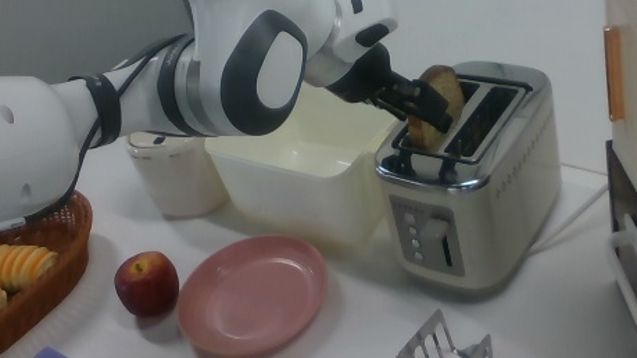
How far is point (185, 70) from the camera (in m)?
0.760
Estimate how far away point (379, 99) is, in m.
0.911
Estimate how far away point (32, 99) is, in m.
0.590
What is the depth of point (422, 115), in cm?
92.2
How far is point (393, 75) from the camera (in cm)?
88.7
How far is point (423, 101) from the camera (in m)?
0.880
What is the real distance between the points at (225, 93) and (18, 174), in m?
0.205
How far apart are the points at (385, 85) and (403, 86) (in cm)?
2.1
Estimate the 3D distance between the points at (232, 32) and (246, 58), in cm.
2.8
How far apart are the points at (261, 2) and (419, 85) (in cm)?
21.0
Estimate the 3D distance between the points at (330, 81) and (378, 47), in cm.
6.9
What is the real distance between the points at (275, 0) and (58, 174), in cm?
26.0
